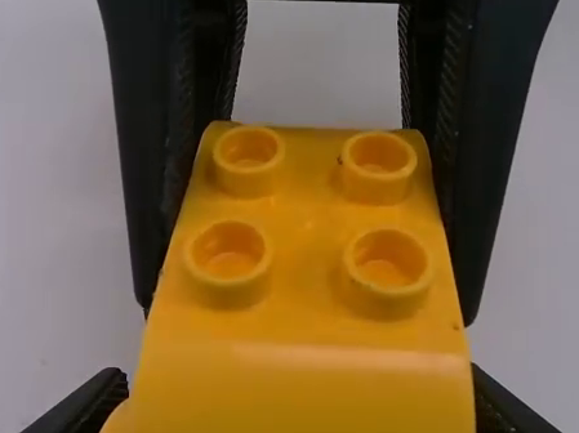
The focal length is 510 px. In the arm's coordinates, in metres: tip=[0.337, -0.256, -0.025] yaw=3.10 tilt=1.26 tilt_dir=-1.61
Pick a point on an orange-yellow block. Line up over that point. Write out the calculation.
Orange-yellow block: pixel (303, 385)
Spot straight below the gripper: (287, 393)
Offset right in the image ≈ 0.003 m
Offset up in the image ≈ -0.021 m
Image right, in the arm's axes = (cos(yaw), sin(yaw)) = (cos(3.10), sin(3.10)) = (-0.999, 0.042)
Image up, in the arm's axes = (-sin(yaw), cos(yaw)) = (-0.042, -0.999)
Move = offset right * image right + offset up * image up = 0.003 * (-0.999, 0.042) + (-0.021) * (-0.042, -0.999) = (-0.002, 0.021) m
Goal = tip + move = (0.337, -0.256) + (-0.002, 0.021) = (0.335, -0.235) m
Length of the move = sqrt((-0.002)^2 + 0.021^2) = 0.021 m
Lined up before the move (within 0.02 m)? 0.021 >= 0.02, so no
